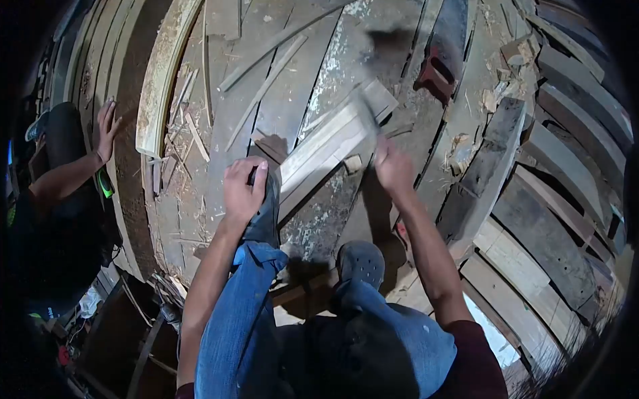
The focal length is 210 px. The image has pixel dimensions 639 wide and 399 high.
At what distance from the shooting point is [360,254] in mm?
490

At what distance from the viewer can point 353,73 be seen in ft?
1.264

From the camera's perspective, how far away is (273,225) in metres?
0.427

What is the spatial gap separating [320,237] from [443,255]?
0.338 metres

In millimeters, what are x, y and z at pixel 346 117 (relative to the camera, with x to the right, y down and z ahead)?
(53, -161, 382)

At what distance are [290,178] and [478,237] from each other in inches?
24.53

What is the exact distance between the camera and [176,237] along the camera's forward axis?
1.955 ft

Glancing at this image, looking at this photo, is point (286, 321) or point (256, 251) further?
point (286, 321)

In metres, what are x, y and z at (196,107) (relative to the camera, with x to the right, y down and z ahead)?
(-0.308, -0.227, 0.411)

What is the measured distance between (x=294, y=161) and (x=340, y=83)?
0.203 meters

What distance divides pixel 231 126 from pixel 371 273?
0.500 meters

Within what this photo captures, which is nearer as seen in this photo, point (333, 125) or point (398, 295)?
point (333, 125)

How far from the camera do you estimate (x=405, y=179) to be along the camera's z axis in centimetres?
36.6

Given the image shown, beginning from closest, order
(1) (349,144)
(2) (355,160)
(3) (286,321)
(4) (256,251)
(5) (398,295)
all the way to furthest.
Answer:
(4) (256,251)
(1) (349,144)
(2) (355,160)
(3) (286,321)
(5) (398,295)

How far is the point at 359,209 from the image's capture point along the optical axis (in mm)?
534

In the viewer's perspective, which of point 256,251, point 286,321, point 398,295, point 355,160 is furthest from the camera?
point 398,295

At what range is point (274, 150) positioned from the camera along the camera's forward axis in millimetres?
460

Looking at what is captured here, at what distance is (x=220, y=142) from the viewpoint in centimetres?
45.6

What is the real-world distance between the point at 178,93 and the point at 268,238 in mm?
436

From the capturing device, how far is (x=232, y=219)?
336 mm

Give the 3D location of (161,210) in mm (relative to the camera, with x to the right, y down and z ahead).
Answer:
(-536, 39, 551)

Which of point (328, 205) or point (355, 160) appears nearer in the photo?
point (355, 160)

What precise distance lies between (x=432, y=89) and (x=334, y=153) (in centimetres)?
28.3
